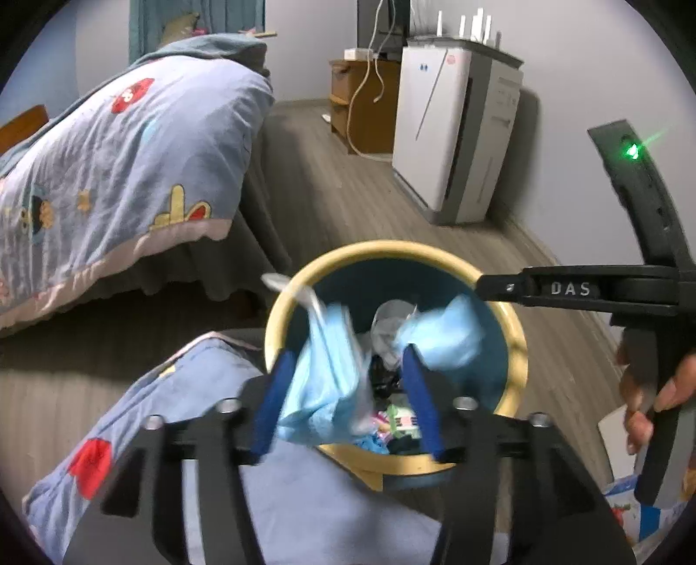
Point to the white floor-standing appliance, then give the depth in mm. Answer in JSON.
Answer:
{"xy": [452, 130], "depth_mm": 595}

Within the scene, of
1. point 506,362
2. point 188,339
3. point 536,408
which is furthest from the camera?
point 188,339

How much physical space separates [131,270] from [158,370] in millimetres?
244

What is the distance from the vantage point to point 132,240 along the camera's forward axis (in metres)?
0.23

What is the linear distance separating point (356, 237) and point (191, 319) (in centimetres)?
49.7

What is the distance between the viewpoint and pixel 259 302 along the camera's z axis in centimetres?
53.6

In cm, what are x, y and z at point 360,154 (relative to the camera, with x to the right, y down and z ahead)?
(6.2, -66.0, 121.2)

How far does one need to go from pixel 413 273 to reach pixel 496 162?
63.0cm

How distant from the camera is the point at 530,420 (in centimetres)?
6.4

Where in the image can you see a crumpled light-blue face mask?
(322, 391)

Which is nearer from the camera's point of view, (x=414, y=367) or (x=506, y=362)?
(x=414, y=367)

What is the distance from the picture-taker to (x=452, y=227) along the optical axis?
820 mm

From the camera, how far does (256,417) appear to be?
70 millimetres

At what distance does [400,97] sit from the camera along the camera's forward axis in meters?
0.78

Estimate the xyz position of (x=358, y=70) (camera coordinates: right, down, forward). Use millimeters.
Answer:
(46, -968, 904)

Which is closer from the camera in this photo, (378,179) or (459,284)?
(459,284)

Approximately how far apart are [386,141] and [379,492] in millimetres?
1367

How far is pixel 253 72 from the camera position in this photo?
258 millimetres

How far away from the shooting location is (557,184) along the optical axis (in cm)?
55.3
